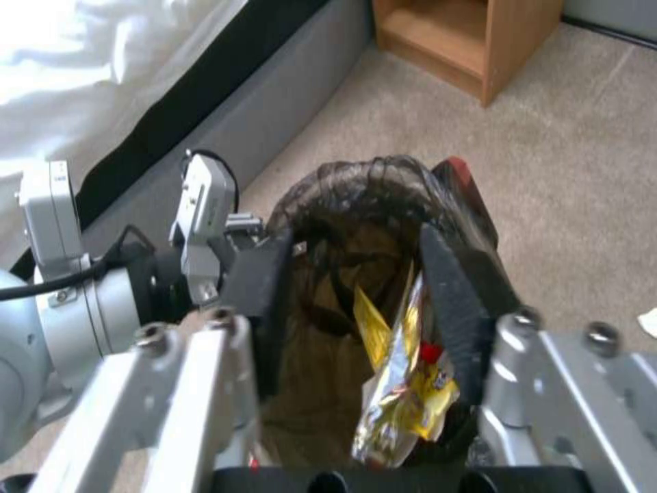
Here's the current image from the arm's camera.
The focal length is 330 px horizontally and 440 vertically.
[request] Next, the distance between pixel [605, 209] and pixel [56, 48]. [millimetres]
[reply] 1100 mm
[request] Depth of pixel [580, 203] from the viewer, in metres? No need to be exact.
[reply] 0.72 m
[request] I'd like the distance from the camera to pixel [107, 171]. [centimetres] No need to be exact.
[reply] 80 cm
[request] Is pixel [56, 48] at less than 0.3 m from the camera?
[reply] no
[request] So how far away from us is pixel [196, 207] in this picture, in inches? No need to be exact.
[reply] 14 in
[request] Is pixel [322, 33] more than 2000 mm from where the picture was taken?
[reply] no
